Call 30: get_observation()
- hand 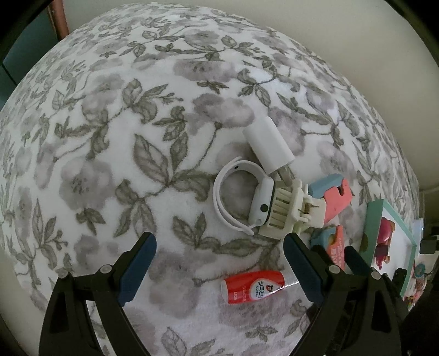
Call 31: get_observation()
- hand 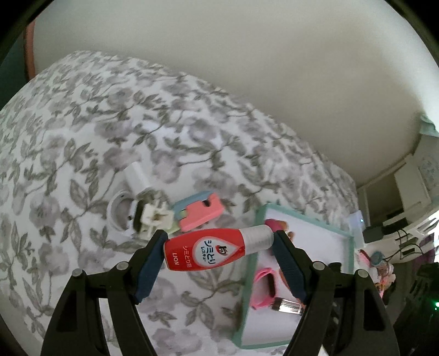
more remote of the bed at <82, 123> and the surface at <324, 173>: surface at <324, 173>
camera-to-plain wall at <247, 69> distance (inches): 14.6
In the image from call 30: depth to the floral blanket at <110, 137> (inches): 5.6
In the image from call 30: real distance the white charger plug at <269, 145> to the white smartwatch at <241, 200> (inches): 2.1
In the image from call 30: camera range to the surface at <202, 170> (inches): 5.9
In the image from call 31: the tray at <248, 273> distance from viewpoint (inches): 8.7
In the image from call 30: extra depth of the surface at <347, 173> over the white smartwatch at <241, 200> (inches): 1.2
